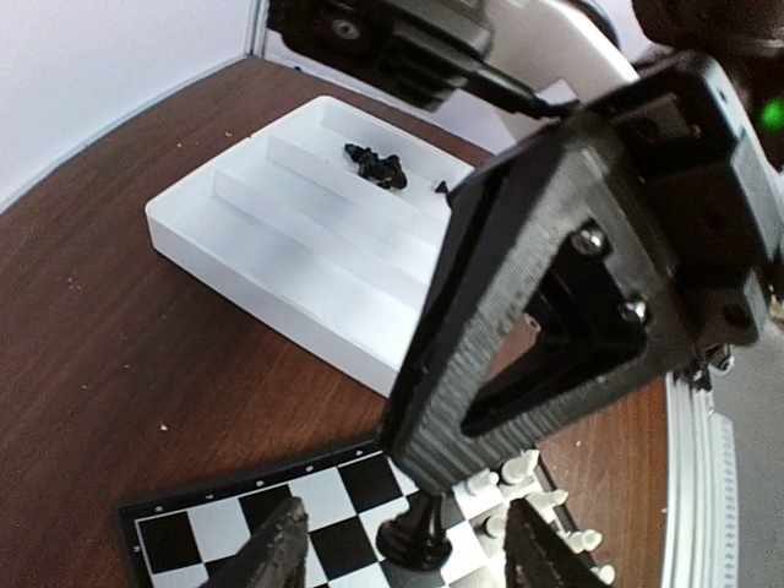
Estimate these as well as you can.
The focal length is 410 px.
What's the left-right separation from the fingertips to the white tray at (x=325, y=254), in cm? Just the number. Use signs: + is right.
-7.0

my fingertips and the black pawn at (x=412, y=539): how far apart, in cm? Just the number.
0.6

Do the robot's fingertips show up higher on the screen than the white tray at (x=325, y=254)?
no

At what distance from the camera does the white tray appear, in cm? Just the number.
34.8

